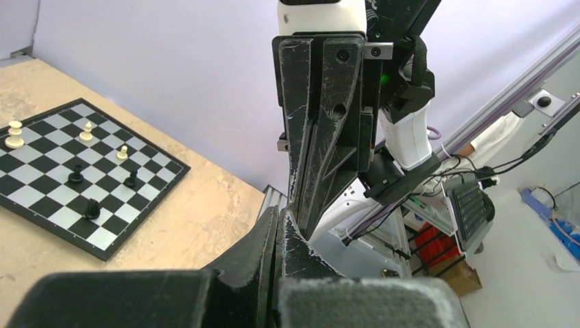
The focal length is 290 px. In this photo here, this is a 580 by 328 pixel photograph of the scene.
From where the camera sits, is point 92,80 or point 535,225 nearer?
point 92,80

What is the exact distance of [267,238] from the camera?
0.330 feet

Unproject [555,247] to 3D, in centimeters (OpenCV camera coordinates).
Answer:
(202.6, 63.0, 225.4)

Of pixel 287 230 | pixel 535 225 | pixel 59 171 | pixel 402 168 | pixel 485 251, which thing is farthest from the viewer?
pixel 485 251

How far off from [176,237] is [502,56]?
2.678ft

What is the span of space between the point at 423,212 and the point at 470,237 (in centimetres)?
72.9

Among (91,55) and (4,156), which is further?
(91,55)

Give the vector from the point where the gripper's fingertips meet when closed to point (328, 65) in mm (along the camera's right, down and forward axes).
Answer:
(29, -86, 30)

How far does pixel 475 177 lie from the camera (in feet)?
3.028

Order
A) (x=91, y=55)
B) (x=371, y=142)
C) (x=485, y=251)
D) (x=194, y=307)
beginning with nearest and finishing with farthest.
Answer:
(x=194, y=307) → (x=371, y=142) → (x=91, y=55) → (x=485, y=251)

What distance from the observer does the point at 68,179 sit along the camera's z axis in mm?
566

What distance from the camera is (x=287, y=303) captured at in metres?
0.033

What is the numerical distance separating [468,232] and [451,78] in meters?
0.370

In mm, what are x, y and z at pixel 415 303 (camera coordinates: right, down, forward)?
(13, 15, 32)

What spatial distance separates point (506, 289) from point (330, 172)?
2.969 meters

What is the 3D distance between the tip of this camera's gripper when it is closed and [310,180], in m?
0.038

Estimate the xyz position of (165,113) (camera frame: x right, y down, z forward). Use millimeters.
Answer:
(-369, -153, 837)

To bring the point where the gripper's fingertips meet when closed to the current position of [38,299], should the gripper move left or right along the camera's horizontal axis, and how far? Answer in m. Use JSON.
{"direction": "left", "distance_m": 0.020}

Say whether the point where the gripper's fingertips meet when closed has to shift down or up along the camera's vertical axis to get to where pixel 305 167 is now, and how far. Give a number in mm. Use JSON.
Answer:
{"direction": "up", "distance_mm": 24}

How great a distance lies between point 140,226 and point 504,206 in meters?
3.175

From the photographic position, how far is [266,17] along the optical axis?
0.673 m

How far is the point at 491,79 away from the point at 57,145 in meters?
0.958

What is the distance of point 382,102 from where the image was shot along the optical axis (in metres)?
0.309

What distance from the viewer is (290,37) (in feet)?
0.625

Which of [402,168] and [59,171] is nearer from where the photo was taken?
[402,168]

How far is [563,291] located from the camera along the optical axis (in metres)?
2.080

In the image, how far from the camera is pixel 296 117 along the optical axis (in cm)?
18.9
